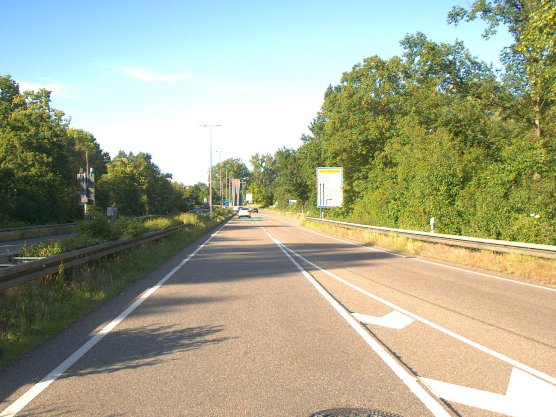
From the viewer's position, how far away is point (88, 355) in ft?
21.3

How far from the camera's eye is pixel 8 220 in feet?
154

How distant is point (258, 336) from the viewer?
762 cm

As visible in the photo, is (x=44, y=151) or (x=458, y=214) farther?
(x=44, y=151)

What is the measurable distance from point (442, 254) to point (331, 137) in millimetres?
31366

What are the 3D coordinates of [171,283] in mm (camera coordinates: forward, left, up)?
(12846, 2259, -1533)

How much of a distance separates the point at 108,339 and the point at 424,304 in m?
5.63

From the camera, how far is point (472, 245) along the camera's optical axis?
19.0 m

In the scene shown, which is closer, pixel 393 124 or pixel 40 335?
pixel 40 335

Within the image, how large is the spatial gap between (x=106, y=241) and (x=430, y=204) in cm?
1837

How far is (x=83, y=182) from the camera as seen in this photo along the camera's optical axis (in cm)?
6034

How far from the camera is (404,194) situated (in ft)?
117

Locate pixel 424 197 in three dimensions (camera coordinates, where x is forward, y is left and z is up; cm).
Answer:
(3038, -726, 51)

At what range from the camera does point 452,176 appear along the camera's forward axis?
28.5m

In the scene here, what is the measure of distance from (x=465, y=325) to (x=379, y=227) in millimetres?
20034

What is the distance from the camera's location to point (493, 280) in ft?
48.6

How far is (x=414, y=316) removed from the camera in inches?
364

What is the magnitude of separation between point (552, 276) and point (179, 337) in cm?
1002

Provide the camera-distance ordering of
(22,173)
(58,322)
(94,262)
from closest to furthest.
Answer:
(58,322) < (94,262) < (22,173)

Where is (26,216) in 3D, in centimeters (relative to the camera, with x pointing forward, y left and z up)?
(4654, 1953, -59)

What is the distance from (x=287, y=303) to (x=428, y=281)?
4.84 metres

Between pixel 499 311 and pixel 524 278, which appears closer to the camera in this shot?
pixel 499 311

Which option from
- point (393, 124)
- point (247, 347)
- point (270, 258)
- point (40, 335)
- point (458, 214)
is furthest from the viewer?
point (393, 124)
